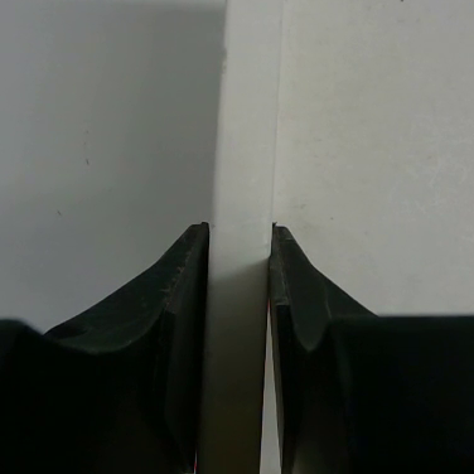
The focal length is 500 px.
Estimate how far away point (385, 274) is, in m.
0.157
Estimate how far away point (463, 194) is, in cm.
16.2
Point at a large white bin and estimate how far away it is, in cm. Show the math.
Location: (254, 61)
Edge pixels: (216, 172), (273, 175)
Size in the image = √((273 - 216)² + (175 - 172)²) = 57 px
Physical size ≈ 1.4 cm
Depth = focal length · physical size / size in the image = 500 · 1.4 / 57 = 12.3 cm
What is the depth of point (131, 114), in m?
0.396
